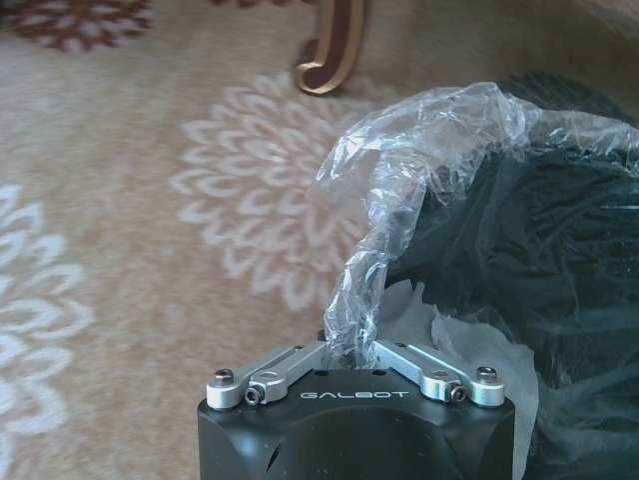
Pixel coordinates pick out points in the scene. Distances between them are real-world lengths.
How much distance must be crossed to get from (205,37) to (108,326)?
508 mm

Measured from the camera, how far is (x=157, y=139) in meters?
0.56

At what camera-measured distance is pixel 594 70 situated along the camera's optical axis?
0.85 m

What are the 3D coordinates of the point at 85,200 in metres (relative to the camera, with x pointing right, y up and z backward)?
(-0.299, 0.057, -0.495)

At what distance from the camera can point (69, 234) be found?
0.47 meters

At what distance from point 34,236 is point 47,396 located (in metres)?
0.19

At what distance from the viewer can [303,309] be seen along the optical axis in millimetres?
484

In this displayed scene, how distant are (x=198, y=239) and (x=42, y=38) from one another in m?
0.43

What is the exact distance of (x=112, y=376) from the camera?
411 millimetres

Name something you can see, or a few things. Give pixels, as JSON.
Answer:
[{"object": "translucent bag liner", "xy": [399, 161]}, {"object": "bin", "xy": [539, 260]}]

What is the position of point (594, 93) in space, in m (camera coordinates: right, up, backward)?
(0.571, 0.317, -0.814)

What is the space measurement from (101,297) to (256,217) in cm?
20.8

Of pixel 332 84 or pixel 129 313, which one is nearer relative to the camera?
pixel 129 313

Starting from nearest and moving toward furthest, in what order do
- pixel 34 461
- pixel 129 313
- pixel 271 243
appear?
1. pixel 34 461
2. pixel 129 313
3. pixel 271 243

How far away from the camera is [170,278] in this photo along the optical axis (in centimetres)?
47.0

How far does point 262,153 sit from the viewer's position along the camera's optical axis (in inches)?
22.89

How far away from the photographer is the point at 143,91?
59.3cm

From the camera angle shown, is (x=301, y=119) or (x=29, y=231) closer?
(x=29, y=231)
